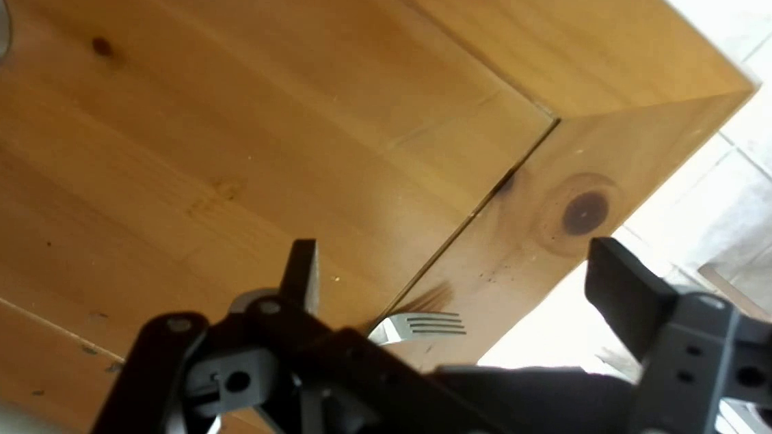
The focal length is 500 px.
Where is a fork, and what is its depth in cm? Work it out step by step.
Position in the image: (422, 327)
Endpoints: (371, 331), (462, 320)
Size in the image = √((462 − 371)² + (331 − 320)²) = 92 px
True size ≈ 6.1 cm
Depth = focal length × true size / size in the image = 500 × 6.1 / 92 = 33.2 cm
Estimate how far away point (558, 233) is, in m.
0.313
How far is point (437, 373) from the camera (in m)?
0.094
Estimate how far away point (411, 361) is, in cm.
35.4
